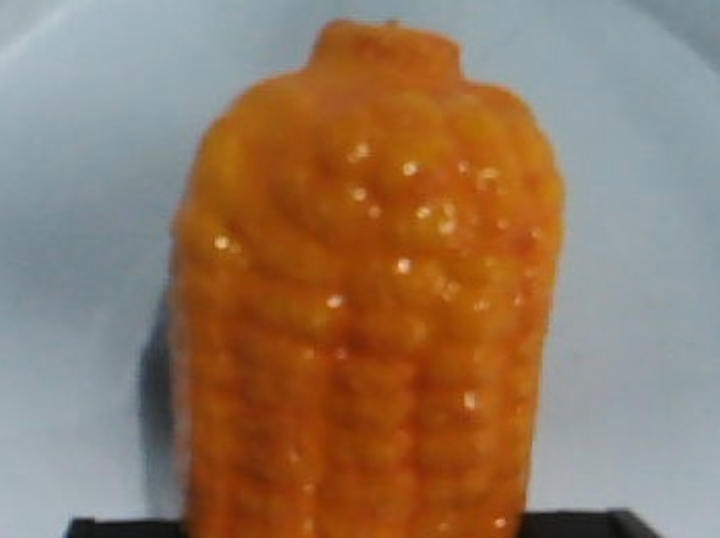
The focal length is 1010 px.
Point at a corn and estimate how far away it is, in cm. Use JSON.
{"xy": [368, 227], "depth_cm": 9.7}
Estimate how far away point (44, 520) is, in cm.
15.8
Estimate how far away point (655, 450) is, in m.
0.16
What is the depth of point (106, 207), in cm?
15.2
